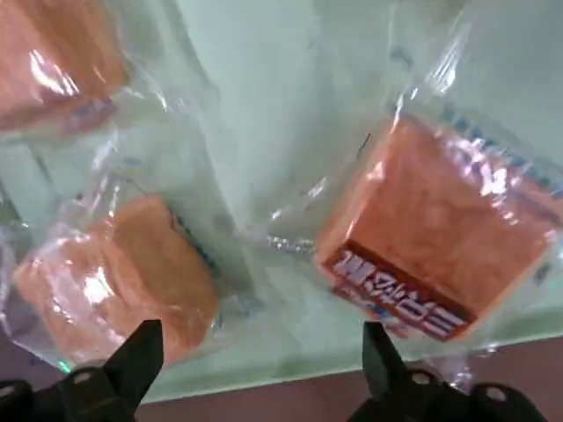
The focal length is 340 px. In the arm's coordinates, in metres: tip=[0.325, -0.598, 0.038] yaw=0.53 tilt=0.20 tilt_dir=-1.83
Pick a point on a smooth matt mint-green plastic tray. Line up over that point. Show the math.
Smooth matt mint-green plastic tray: at (294, 68)
Spot straight below the gripper: (279, 286)
Gap right in the picture ~ 0.009 m
Gap up in the picture ~ 0.114 m
Picture right, in the arm's axes = (cos(yaw), sin(yaw)) = (cos(0.53), sin(0.53)) = (0.863, 0.506)
Picture up, in the arm's axes = (-sin(yaw), cos(yaw)) = (-0.506, 0.863)
Move = gap right * picture right + gap up * picture up = 0.009 * (0.863, 0.506) + 0.114 * (-0.506, 0.863) = (-0.050, 0.103) m
Target = tip + move = (0.325, -0.598) + (-0.050, 0.103) = (0.275, -0.495) m
Length of the move = sqrt((-0.050)**2 + 0.103**2) = 0.114 m
Lined up before moving (within 0.02 m)? 0.114 >= 0.02, so no
